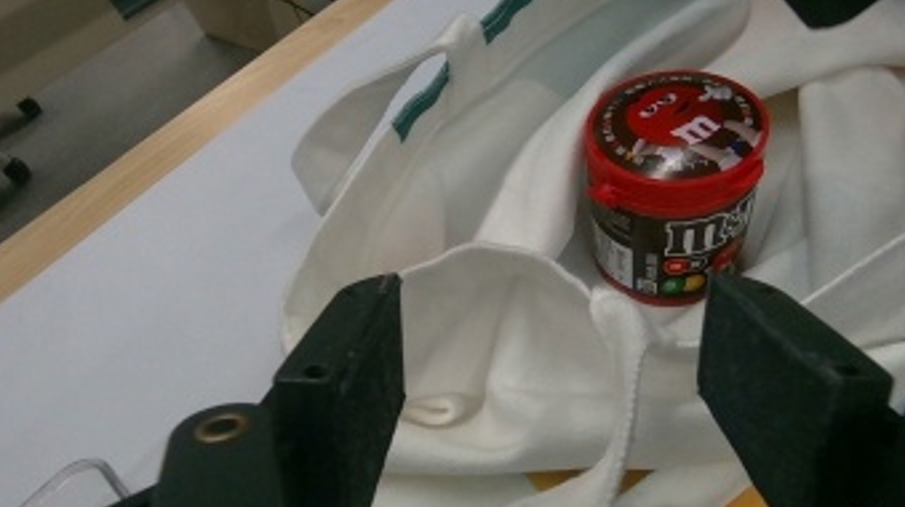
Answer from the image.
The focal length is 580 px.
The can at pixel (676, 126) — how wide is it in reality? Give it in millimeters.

about 57 millimeters

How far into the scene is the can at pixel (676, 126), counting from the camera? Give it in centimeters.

about 20.4 centimeters

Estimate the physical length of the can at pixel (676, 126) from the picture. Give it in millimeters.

about 90 millimeters

